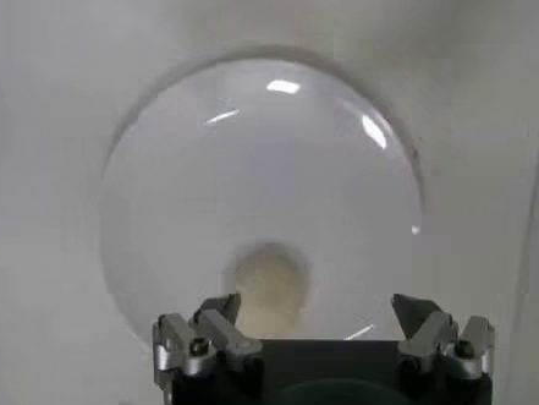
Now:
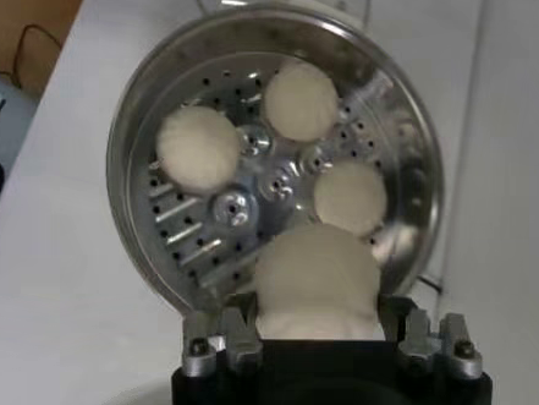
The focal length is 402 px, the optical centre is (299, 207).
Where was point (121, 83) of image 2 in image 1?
out of view
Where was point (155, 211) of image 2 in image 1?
out of view
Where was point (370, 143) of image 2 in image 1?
out of view
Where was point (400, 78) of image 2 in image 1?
out of view
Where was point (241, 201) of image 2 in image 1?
out of view
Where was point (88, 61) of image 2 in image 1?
out of view
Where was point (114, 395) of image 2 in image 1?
[178, 66]
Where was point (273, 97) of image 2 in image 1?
out of view
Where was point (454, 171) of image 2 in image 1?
out of view
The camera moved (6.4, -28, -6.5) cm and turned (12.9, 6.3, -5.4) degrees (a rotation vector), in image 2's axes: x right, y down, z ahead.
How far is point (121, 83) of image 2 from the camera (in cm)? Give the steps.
Same point in image 1: out of view, so can't triangulate
Estimated depth ≈ 52.5 cm
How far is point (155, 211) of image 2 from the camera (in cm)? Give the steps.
Same point in image 1: out of view, so can't triangulate
Estimated depth ≈ 36.9 cm
